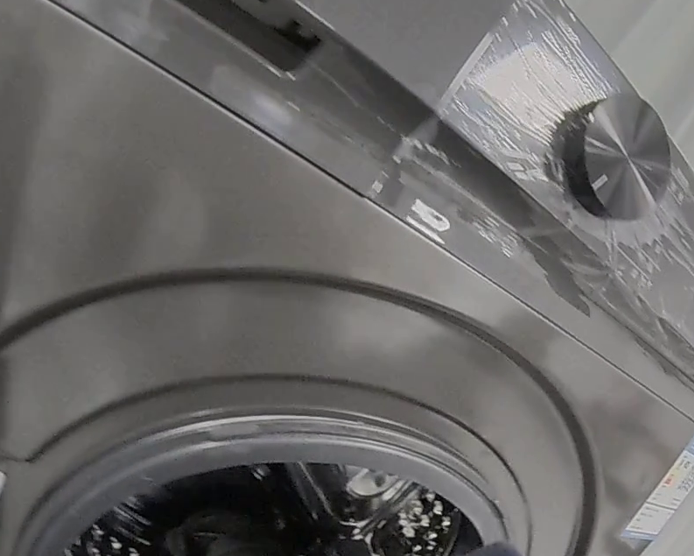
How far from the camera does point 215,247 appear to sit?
17.5cm

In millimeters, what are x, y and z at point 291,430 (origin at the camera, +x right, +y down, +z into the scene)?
(-27, 66, 203)

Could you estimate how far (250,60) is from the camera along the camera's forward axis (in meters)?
0.157

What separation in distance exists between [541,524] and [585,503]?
0.119 ft

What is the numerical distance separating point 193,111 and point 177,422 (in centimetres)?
12.3

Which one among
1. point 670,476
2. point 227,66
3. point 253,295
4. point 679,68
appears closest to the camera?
point 227,66

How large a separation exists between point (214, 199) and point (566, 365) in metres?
0.181

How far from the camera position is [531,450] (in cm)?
24.1

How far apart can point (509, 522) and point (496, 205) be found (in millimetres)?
202

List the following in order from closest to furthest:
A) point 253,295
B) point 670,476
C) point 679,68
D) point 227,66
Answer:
point 227,66
point 253,295
point 670,476
point 679,68

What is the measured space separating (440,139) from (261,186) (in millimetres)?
67

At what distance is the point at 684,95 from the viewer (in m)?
0.760

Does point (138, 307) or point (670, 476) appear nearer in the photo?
point (138, 307)

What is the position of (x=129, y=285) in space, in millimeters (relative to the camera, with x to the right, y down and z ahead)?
(-82, 1, 176)

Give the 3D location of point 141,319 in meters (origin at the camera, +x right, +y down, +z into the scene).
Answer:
(-0.081, 0.014, 0.184)

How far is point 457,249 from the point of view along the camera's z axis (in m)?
0.185

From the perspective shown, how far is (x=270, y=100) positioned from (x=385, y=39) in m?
0.043

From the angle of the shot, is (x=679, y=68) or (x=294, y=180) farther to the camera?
(x=679, y=68)

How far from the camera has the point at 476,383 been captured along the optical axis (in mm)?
219

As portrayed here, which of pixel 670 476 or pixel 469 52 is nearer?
pixel 469 52

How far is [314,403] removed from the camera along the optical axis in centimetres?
20.9

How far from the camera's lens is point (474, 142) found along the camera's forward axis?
167mm

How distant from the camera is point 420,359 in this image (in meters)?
0.210
